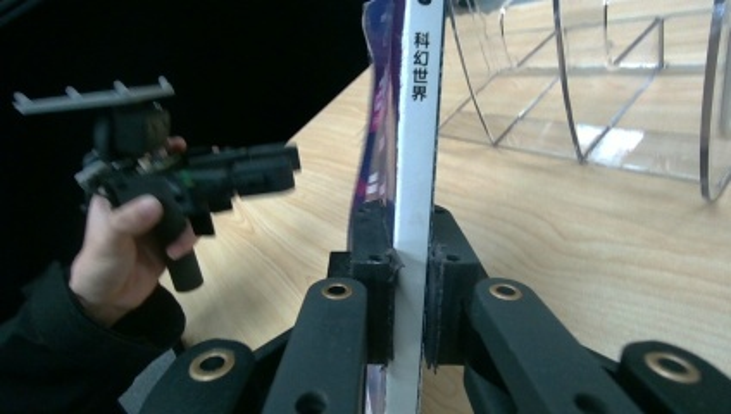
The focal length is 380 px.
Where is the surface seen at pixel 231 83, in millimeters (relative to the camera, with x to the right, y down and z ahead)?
(-505, -476, 1427)

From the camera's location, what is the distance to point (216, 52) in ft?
4.457

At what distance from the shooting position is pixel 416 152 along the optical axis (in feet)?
0.265

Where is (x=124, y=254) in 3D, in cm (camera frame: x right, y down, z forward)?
(-17.0, 3.3, 26.5)

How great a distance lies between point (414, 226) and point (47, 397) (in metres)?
0.350

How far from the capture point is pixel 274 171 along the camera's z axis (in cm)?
25.8

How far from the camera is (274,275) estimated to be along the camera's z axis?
1.239 feet

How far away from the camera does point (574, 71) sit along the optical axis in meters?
0.352

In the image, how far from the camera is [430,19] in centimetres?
7.6

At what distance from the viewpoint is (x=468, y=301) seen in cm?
7.8

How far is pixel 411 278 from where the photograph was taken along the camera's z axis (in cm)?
8.3

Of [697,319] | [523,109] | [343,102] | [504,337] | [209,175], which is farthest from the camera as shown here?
[343,102]

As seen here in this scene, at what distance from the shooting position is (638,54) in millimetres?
322

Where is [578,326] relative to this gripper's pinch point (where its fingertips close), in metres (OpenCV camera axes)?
(0.108, 0.057, 0.090)

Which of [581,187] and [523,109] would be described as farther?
[523,109]

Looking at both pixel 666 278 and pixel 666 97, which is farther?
pixel 666 97

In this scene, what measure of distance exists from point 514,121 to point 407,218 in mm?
302

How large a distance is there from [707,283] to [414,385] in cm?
18.9

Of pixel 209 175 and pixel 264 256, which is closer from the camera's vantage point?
pixel 209 175

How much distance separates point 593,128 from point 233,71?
4.557 feet

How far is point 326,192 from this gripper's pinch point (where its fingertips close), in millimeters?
328

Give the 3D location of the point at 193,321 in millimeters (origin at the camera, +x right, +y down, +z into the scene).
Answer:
(-182, 122, 398)

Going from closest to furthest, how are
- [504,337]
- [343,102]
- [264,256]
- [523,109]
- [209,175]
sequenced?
[504,337]
[209,175]
[523,109]
[264,256]
[343,102]

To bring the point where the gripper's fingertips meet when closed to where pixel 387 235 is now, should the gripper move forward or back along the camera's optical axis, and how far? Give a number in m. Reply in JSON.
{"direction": "back", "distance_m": 0.022}

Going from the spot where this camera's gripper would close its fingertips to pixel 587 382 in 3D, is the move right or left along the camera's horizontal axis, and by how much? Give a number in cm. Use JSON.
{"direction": "right", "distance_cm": 2.1}

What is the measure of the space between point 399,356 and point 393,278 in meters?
0.018

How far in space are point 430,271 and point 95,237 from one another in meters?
0.263
